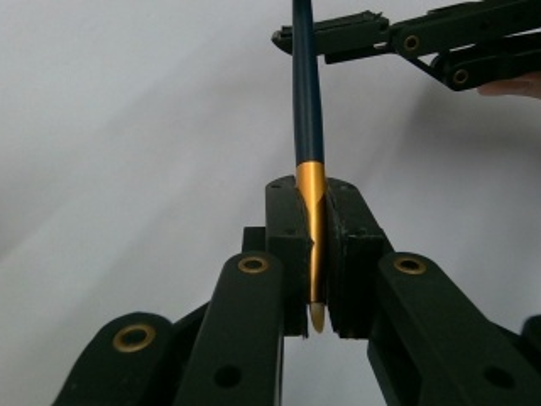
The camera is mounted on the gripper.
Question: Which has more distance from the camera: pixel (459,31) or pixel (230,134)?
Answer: pixel (230,134)

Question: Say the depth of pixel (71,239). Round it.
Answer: about 16 centimetres

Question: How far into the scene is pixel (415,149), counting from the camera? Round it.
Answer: about 22 centimetres

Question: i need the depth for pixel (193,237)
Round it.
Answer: about 17 centimetres

